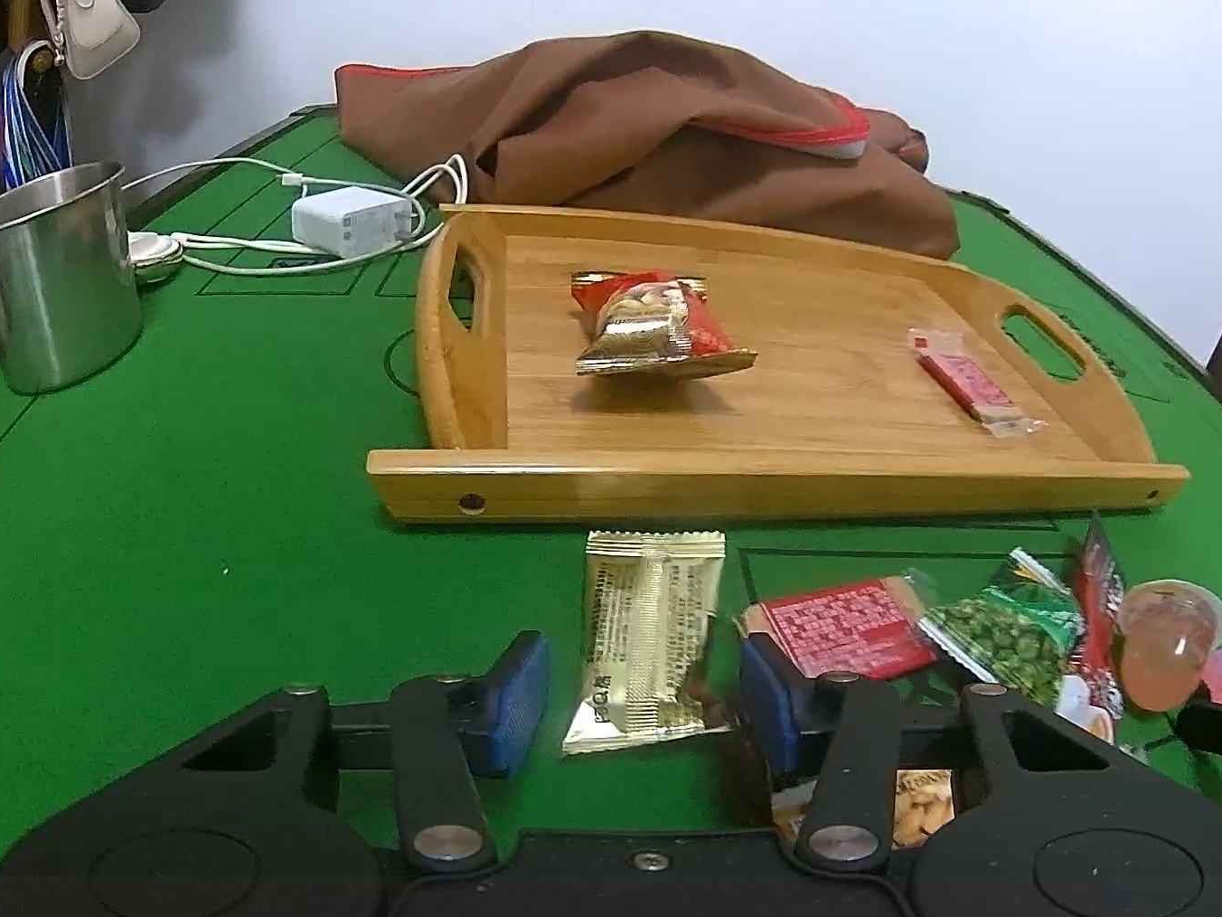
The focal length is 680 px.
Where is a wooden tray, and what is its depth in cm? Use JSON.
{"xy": [772, 493], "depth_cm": 22.2}
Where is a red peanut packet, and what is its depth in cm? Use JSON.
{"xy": [659, 330], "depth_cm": 24.7}
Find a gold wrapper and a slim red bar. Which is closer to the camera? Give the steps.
Gold wrapper: pixel (650, 638), depth ≈ 15.7 cm
Slim red bar: pixel (966, 380), depth ≈ 32.0 cm
Compare the depths: 15.7 < 32.0
Closer: gold wrapper
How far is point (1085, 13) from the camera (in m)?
0.683
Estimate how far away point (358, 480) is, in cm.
22.0
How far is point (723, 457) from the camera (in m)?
0.215
